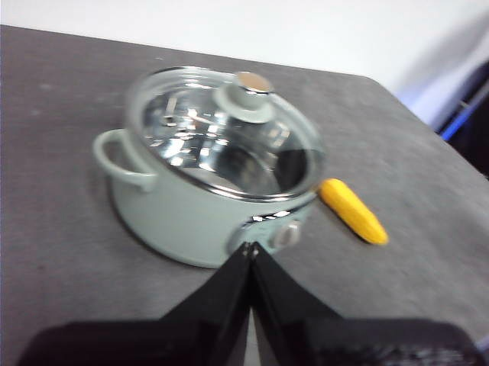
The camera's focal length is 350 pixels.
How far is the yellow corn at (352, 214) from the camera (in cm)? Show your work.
Physical size ≈ 4.3 cm
Opposite edges: (345, 222), (364, 203)
Apparent size = √((364 − 345)² + (222 − 203)²) = 27 px
Depth = focal length × physical size ÷ apparent size = 350 × 4.3 ÷ 27 = 55.7 cm
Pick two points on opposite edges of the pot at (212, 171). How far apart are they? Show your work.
Physical size ≈ 26.8 cm
Opposite edges: (110, 188), (318, 136)
Apparent size = √((318 − 110)² + (188 − 136)²) = 214 px
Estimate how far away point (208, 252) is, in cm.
36.3
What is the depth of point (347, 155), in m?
0.734
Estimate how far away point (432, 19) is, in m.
1.124
